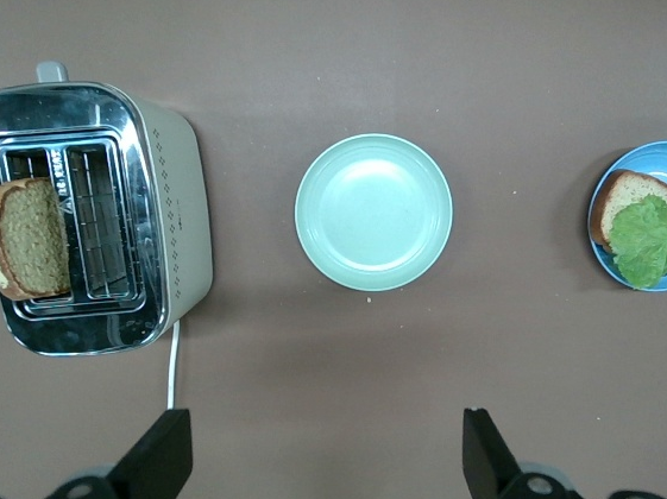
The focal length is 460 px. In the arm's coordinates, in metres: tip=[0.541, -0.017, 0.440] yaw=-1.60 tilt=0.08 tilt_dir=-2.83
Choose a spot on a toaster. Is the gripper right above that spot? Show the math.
Toaster: at (118, 155)
Spot straight below the gripper: (341, 236)
Offset right in the image ≈ -0.193 m
Offset up in the image ≈ 0.103 m
Image right, in the arm's axes = (cos(yaw), sin(yaw)) = (cos(-1.60), sin(-1.60)) = (-0.029, -1.000)
Image up, in the arm's axes = (-sin(yaw), cos(yaw)) = (1.000, -0.029)
Move = offset right · image right + offset up · image up = -0.193 · (-0.029, -1.000) + 0.103 · (1.000, -0.029) = (0.109, 0.190) m
New position = tip + move = (0.541, -0.017) + (0.109, 0.190) = (0.650, 0.173) m
Length of the move = √(0.109² + 0.190²) = 0.219 m
Lined up (within 0.02 m)? 0.219 ≥ 0.02, so no
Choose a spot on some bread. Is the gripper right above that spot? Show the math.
Bread: at (19, 220)
Spot straight below the gripper: (341, 236)
Offset right in the image ≈ -0.269 m
Offset up in the image ≈ 0.050 m
Image right, in the arm's axes = (cos(yaw), sin(yaw)) = (cos(-1.60), sin(-1.60)) = (-0.029, -1.000)
Image up, in the arm's axes = (-sin(yaw), cos(yaw)) = (1.000, -0.029)
Move = offset right · image right + offset up · image up = -0.269 · (-0.029, -1.000) + 0.050 · (1.000, -0.029) = (0.058, 0.268) m
New position = tip + move = (0.541, -0.017) + (0.058, 0.268) = (0.599, 0.251) m
Length of the move = √(0.058² + 0.268²) = 0.274 m
Lined up (within 0.02 m)? 0.274 ≥ 0.02, so no
